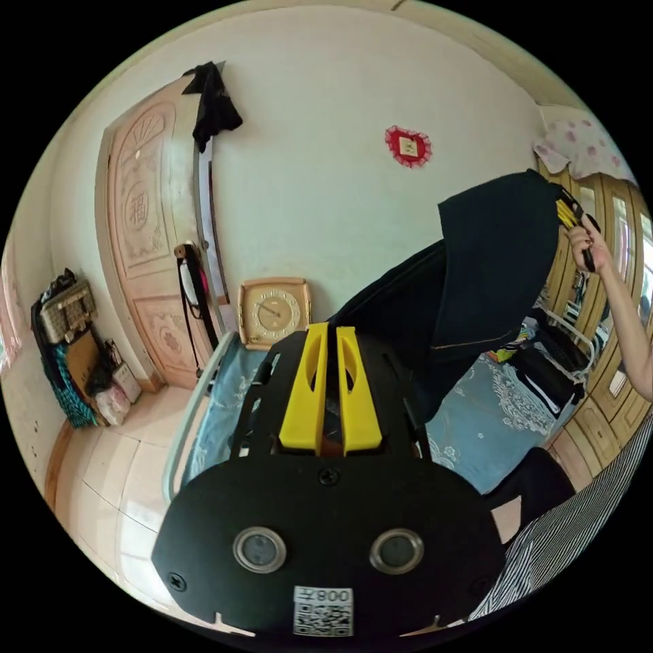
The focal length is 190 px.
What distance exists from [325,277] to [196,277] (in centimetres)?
82.4

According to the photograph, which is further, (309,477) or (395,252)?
(395,252)

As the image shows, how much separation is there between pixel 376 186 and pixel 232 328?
1.307 m

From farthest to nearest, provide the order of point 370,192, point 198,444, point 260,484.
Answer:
point 370,192, point 198,444, point 260,484

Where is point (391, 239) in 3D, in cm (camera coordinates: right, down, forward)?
(40.8, -59.7, 112.0)

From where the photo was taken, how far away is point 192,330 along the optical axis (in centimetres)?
122.0

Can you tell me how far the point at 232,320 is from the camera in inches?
49.90

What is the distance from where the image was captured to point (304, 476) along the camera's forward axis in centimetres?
4.7

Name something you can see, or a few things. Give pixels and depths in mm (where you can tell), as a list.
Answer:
- wooden door (146, 238)
- blue patterned sheet (476, 422)
- black denim pants (490, 272)
- square clock (274, 313): 1214 mm

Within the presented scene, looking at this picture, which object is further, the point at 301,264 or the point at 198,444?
the point at 301,264

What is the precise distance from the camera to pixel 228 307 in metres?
1.231

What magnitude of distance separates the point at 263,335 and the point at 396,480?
4.126ft

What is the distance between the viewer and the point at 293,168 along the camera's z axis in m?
0.763

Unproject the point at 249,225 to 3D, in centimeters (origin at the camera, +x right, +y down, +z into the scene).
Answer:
(-46.5, -62.3, 96.4)

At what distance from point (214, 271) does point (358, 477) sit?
4.533ft

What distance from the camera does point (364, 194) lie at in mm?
911

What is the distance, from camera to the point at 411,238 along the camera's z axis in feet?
3.658

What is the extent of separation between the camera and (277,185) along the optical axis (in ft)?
2.698
